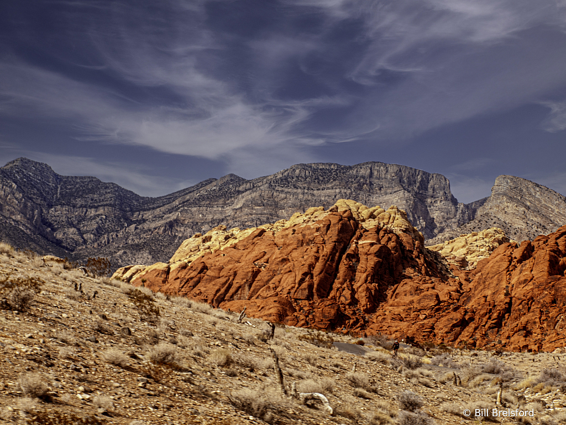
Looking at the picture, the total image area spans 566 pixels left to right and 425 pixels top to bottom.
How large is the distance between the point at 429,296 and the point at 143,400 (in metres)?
47.1

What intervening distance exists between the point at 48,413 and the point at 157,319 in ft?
29.6

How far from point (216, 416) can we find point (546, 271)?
46753mm

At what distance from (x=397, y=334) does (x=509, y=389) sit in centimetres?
2417

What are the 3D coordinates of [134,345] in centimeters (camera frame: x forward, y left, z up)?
(1120, 469, -417)

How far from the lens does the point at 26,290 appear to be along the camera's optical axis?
458 inches

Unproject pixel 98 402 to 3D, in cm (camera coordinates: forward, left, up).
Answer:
(690, 358, -369)

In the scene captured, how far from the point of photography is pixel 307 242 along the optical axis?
60.2 metres

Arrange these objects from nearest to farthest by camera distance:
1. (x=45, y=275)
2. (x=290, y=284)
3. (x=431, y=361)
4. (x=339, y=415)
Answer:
1. (x=339, y=415)
2. (x=45, y=275)
3. (x=431, y=361)
4. (x=290, y=284)

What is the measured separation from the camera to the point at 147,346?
1120 cm

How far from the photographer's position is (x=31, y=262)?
18203 mm

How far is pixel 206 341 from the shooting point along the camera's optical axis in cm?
1449

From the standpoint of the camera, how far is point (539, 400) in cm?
1786

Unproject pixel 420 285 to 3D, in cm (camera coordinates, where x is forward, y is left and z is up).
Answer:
(5184, -2004, -1068)

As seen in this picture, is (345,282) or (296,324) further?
(345,282)

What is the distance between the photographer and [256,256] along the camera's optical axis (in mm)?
62469

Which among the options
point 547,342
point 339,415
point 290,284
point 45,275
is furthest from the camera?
point 290,284

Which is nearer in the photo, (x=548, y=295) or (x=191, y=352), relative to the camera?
(x=191, y=352)

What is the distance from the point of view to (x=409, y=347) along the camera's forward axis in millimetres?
37469

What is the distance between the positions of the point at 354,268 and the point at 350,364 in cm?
3863

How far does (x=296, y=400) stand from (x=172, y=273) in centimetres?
6274

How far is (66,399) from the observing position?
6.69 m

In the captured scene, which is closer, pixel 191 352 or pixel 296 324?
pixel 191 352
